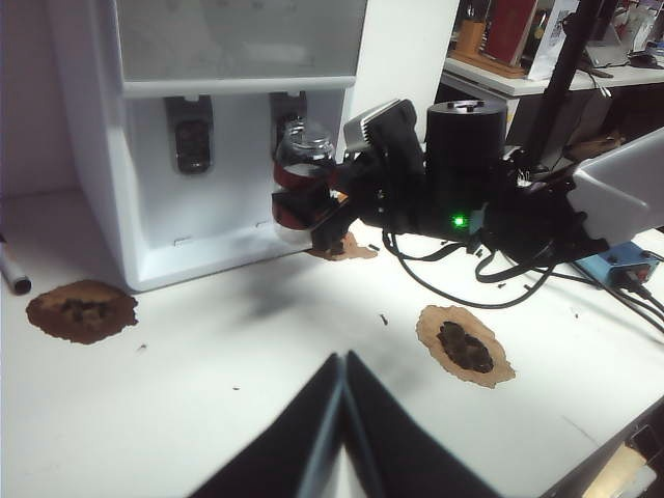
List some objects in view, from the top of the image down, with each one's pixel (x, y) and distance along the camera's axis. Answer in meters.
- red book: [512, 20]; 1.484 m
- white dispenser: [175, 108]; 0.420 m
- brown stained coaster: [348, 248]; 0.627 m
- marker pen: [10, 270]; 0.501 m
- brown stained coaster: [84, 311]; 0.481 m
- brown stained coaster: [468, 350]; 0.500 m

